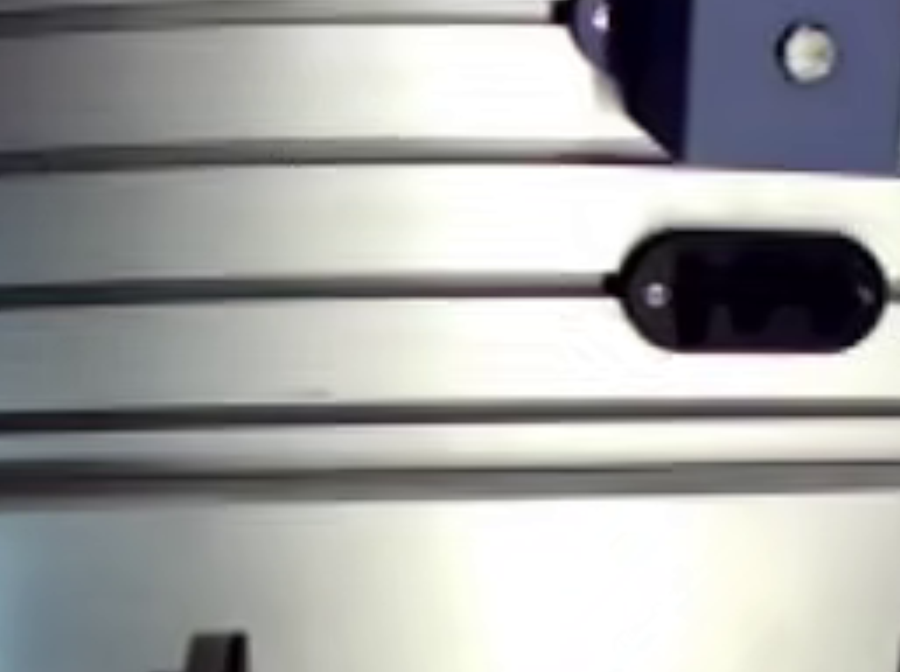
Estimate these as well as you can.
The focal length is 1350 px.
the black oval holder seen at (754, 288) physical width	4.5 cm
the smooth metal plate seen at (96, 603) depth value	51.9 cm
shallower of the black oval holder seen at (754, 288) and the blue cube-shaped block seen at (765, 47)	the blue cube-shaped block
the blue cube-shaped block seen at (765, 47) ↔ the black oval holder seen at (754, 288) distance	11.8 cm
